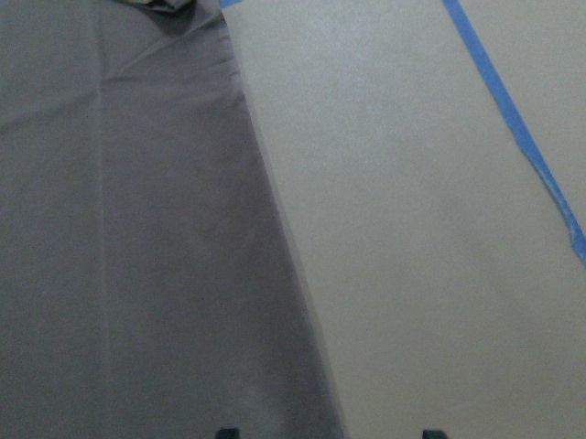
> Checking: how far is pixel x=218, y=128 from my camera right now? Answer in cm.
29.6 cm.
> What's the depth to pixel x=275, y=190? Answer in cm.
27.8 cm.
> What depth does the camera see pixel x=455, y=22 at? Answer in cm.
29.0 cm.
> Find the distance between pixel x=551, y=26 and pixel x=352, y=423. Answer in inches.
11.0 in.
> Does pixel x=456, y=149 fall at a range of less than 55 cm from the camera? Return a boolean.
True
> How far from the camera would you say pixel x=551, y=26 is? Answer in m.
0.277 m.
